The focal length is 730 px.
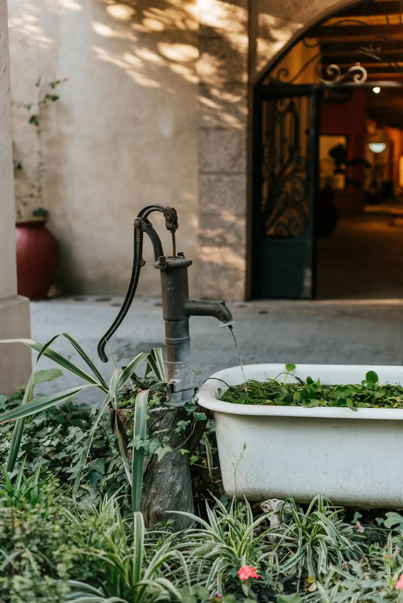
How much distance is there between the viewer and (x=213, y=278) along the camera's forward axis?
24.0 ft

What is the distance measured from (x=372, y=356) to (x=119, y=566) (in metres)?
3.48

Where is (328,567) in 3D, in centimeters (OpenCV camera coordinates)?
(42, 88, 242)

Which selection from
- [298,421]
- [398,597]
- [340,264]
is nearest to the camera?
[398,597]

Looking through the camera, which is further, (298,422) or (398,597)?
(298,422)

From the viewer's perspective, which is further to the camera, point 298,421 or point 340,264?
point 340,264

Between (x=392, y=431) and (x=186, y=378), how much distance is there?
784 millimetres

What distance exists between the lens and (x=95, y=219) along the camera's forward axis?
7.70 meters

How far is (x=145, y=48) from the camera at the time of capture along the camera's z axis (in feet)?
23.7

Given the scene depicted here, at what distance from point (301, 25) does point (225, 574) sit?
5562 millimetres

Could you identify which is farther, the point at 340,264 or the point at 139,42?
the point at 340,264

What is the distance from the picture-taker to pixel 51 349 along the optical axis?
281 centimetres

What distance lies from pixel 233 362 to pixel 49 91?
13.1 ft

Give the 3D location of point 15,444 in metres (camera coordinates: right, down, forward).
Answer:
(-0.69, 0.54, 2.72)

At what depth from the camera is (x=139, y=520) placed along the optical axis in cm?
228

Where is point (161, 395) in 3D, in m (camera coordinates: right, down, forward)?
(-0.16, 0.37, 2.87)

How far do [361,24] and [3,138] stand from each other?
414 centimetres

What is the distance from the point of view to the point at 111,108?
7.43 meters

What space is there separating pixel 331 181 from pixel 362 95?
244cm

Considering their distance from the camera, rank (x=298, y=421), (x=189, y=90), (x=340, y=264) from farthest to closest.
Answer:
(x=340, y=264) > (x=189, y=90) > (x=298, y=421)

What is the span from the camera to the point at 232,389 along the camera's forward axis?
115 inches

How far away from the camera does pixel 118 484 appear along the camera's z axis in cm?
281

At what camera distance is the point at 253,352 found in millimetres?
5422
